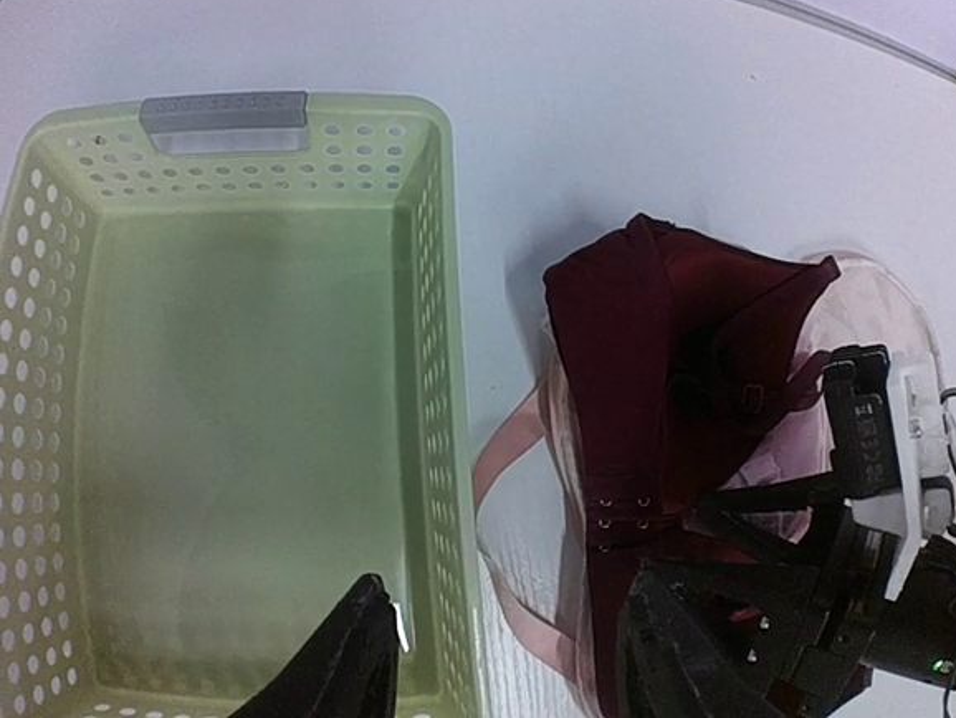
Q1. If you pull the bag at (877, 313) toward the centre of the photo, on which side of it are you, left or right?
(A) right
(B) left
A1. (B) left

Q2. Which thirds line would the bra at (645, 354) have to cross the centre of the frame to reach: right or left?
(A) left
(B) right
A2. (A) left

